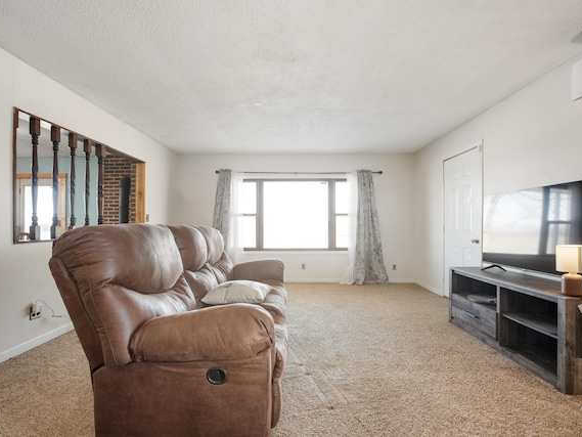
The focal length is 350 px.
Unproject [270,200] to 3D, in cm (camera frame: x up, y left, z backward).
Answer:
(33, 37, -630)

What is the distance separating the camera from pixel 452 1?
2018 mm

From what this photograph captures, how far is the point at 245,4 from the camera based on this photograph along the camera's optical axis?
2035 mm

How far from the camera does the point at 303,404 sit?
75.8 inches

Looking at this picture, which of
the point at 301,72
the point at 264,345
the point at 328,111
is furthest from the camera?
the point at 328,111

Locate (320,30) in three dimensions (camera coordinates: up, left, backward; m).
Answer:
(1.23, -0.19, -2.30)

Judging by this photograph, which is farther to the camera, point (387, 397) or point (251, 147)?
point (251, 147)

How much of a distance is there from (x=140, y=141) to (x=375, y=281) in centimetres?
427

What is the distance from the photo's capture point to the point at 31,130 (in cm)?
283

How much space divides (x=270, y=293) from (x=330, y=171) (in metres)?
3.85

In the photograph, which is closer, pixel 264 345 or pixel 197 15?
pixel 264 345

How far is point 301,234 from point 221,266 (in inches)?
133

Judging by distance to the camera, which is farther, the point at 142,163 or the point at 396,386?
the point at 142,163

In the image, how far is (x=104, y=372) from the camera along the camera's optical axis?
1.34 m

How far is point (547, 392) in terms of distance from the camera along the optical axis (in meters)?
2.14

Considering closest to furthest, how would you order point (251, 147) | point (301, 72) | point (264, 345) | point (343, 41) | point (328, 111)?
1. point (264, 345)
2. point (343, 41)
3. point (301, 72)
4. point (328, 111)
5. point (251, 147)

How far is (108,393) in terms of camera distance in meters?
1.35

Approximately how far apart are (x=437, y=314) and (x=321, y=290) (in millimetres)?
1849

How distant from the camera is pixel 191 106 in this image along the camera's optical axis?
376 cm

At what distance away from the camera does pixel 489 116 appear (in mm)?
3850

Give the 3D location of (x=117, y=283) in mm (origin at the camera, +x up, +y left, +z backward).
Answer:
(-251, 668, -1329)

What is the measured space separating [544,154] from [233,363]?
122 inches

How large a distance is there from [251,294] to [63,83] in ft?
8.46
